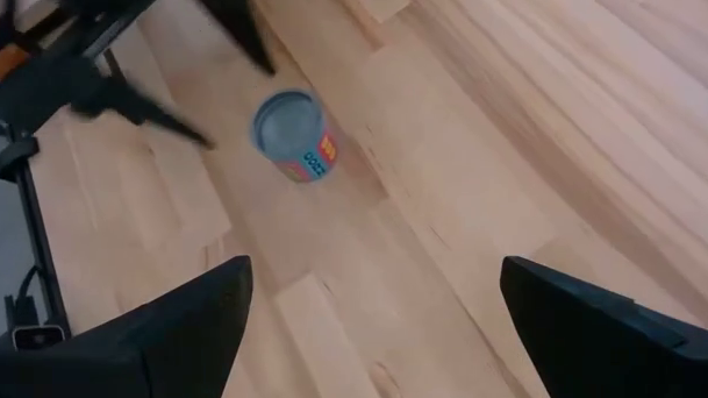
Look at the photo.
Input: Distance of the surface at (x=419, y=336) relative to the surface at (x=288, y=341)?
Output: 0.108 meters
Input: What's nearer the camera in this picture, the surface at (x=72, y=144) or the surface at (x=293, y=282)?
Output: The surface at (x=293, y=282)
Input: Find how much deeper the surface at (x=27, y=207) is than the surface at (x=560, y=166) in this image.
Output: 0.116 meters
Input: Camera distance of the surface at (x=288, y=341)?
Output: 0.313 meters
Input: Give me the range from the camera to the surface at (x=429, y=99).
Output: 0.355 meters
